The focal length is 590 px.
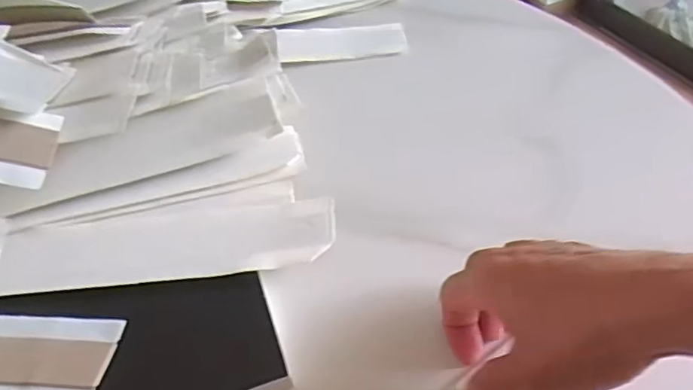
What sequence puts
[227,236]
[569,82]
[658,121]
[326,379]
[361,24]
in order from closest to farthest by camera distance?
[326,379], [227,236], [658,121], [569,82], [361,24]

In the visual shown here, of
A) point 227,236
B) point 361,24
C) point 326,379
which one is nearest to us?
point 326,379

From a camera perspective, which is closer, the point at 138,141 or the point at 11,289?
the point at 11,289

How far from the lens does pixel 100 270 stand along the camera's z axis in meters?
0.41

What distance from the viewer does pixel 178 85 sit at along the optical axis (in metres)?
0.49

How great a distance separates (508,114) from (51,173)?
1.259 feet

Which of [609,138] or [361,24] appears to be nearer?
[609,138]

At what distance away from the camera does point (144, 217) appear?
0.45 metres

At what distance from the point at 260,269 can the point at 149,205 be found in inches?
4.47

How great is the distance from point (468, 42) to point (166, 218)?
1.149 ft

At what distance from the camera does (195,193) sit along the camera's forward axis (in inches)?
18.29

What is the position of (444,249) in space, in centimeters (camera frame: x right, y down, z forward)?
(6.8, 3.8, 41.0)

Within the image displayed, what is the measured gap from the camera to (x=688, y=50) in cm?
179.6

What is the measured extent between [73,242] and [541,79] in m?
0.42

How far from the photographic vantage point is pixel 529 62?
563mm

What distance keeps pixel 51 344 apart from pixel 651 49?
195.6cm

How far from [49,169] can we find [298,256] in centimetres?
20.0

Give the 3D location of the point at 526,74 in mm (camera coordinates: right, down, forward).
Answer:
(169, -113, 554)

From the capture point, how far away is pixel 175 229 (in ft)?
1.44

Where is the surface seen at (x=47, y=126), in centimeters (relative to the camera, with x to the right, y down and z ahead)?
(-22.6, -5.2, 44.6)

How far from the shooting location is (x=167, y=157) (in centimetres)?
46.8

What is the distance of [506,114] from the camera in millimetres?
538

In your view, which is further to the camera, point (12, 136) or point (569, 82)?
point (569, 82)
